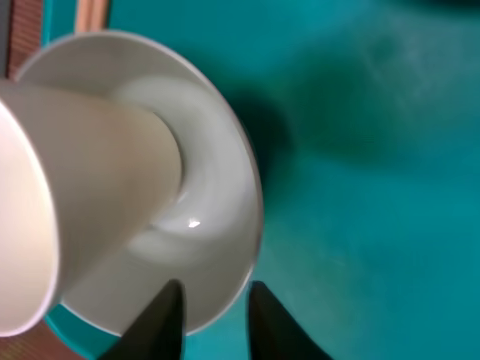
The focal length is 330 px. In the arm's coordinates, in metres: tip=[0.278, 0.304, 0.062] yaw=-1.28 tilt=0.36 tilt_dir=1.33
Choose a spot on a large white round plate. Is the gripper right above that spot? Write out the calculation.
Large white round plate: at (198, 246)
Spot straight below the gripper: (241, 248)
Gap right in the image ≈ -0.027 m
Gap up in the image ≈ -0.012 m
Image right, in the arm's axes = (cos(yaw), sin(yaw)) = (cos(-1.28), sin(-1.28)) = (0.287, -0.958)
Image up, in the arm's axes = (-sin(yaw), cos(yaw)) = (0.958, 0.287)
Move = gap right × image right + gap up × image up = -0.027 × (0.287, -0.958) + (-0.012) × (0.958, 0.287) = (-0.019, 0.022) m
Target = tip + move = (0.278, 0.304) + (-0.019, 0.022) = (0.259, 0.326) m
Distance to move = √((-0.019)² + 0.022²) = 0.029 m
Lined up (within 0.02 m)? 0.029 ≥ 0.02, so no
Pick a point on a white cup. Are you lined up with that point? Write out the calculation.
White cup: at (40, 166)
Spot straight below the gripper: (241, 248)
Gap right in the image ≈ -0.035 m
Gap up in the image ≈ 0.042 m
Image right, in the arm's axes = (cos(yaw), sin(yaw)) = (cos(-1.28), sin(-1.28)) = (0.287, -0.958)
Image up, in the arm's axes = (-sin(yaw), cos(yaw)) = (0.958, 0.287)
Move = gap right × image right + gap up × image up = -0.035 × (0.287, -0.958) + 0.042 × (0.958, 0.287) = (0.030, 0.046) m
Target = tip + move = (0.278, 0.304) + (0.030, 0.046) = (0.308, 0.350) m
Distance to move = √(0.030² + 0.046²) = 0.055 m
Lined up (within 0.02 m)? 0.055 ≥ 0.02, so no
